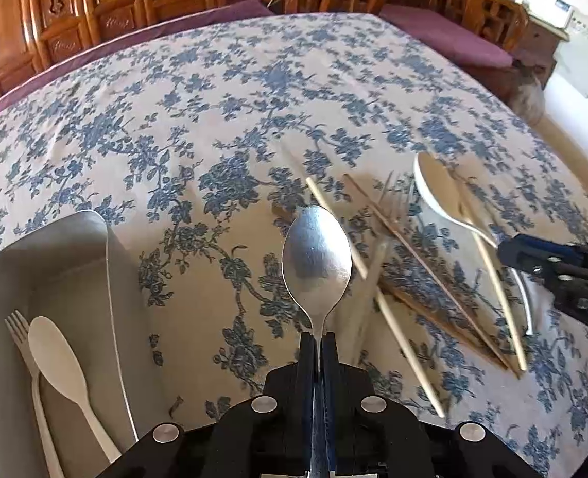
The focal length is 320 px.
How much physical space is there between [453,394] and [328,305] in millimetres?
116

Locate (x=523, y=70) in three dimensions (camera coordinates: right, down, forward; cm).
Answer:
(109.2, -86.3, 108.7)

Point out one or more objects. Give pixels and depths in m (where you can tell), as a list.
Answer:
- blue flowery tablecloth (195,118): 0.306 m
- grey tray (61,284): 0.196 m
- metal spoon (317,263): 0.139 m
- white spoon (61,366): 0.149 m
- white fork (33,376)

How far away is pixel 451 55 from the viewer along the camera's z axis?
0.77 m

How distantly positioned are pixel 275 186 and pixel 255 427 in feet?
0.68

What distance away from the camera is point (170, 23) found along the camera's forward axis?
0.85 meters

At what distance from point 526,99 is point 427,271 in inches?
65.56

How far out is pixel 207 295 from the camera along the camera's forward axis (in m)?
0.20

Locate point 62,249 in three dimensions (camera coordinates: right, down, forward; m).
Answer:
(-0.166, 0.003, 0.182)

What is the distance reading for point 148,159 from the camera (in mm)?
277

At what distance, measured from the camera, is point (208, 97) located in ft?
1.11

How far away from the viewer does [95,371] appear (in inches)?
6.54

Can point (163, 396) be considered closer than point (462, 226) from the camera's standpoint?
Yes

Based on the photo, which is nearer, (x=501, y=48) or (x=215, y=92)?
(x=215, y=92)

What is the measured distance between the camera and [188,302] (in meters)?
0.20

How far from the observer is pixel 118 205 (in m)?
0.24

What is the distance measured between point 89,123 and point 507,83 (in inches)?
51.35

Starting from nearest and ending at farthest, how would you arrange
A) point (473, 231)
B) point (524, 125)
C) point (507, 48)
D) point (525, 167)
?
point (473, 231), point (525, 167), point (524, 125), point (507, 48)
